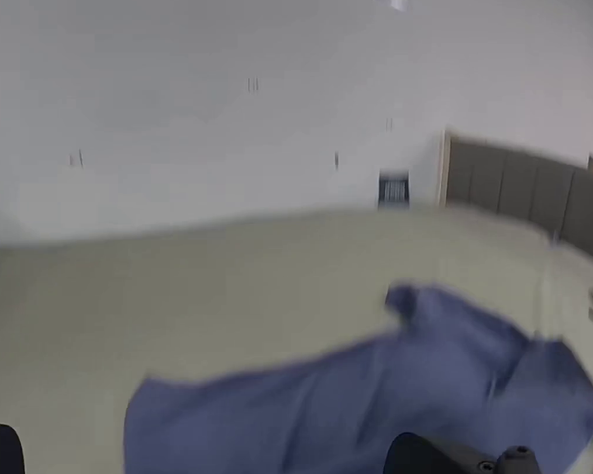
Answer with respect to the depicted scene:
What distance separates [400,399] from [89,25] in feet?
4.24

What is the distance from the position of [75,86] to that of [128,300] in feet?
2.65

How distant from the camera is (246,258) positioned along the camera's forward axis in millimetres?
799

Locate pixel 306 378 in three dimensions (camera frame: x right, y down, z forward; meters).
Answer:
(0.020, 0.184, 0.412)

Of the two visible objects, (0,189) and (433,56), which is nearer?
(0,189)

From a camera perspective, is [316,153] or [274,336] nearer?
[274,336]

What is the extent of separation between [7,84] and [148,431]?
118.2 cm

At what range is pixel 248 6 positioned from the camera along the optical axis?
1.02m

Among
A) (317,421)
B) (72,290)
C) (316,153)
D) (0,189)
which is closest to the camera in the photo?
(317,421)

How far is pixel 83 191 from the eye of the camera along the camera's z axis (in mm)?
967

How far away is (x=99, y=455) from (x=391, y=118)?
1.50m

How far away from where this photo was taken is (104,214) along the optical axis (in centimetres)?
101.9

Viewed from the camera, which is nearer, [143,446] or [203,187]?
[143,446]

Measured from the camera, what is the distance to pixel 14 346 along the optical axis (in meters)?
0.38

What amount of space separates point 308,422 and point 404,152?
4.466 ft

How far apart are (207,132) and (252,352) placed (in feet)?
2.84

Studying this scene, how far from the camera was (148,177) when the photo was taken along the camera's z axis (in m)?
1.05

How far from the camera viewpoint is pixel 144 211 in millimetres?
1076

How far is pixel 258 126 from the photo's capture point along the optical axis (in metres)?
1.17

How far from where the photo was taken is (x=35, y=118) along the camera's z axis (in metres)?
0.83

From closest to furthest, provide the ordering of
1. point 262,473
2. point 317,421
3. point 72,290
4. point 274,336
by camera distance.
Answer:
point 262,473
point 317,421
point 274,336
point 72,290

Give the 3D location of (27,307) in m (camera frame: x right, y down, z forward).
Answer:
(-0.533, 0.132, 0.500)

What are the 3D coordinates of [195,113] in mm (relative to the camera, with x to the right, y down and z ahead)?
(-327, -436, 1062)
